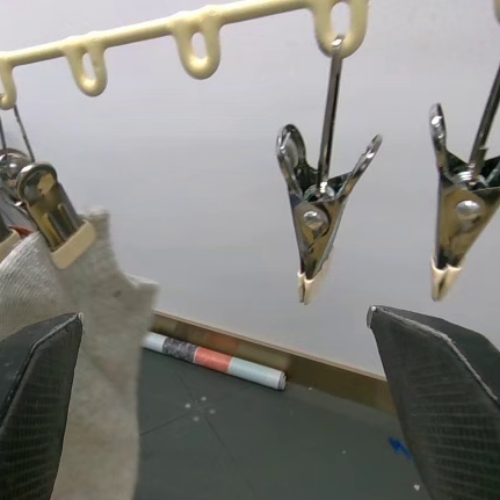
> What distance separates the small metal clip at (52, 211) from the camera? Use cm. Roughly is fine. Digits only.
19
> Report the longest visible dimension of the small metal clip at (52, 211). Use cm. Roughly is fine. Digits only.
3
